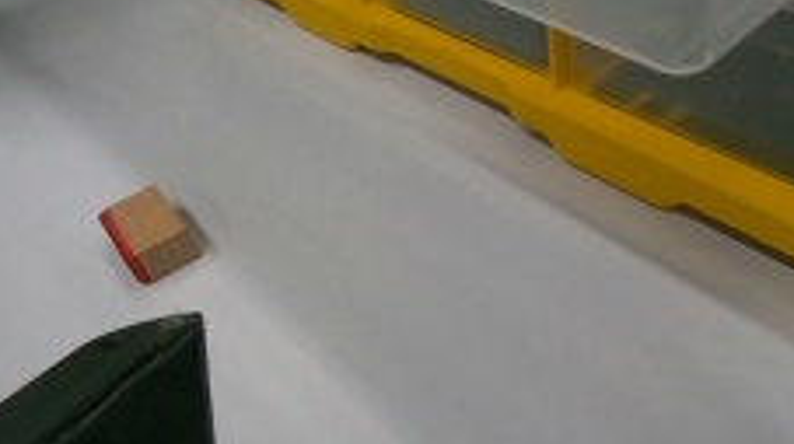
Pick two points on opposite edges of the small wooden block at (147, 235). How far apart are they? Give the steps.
True size ≈ 2.5 cm
Endpoints: (119, 253), (179, 217)
Size in pixels = √((179 - 119)² + (253 - 217)²) = 70 px
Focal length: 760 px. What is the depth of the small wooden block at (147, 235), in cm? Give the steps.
Depth = focal length × true size / size in pixels = 760 × 2.5 / 70 = 27.1 cm
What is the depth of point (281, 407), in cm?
24.2
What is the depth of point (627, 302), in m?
0.258
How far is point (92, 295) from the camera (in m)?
0.283
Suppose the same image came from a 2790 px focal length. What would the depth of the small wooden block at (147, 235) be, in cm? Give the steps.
Depth = focal length × true size / size in pixels = 2790 × 2.5 / 70 = 99.6 cm
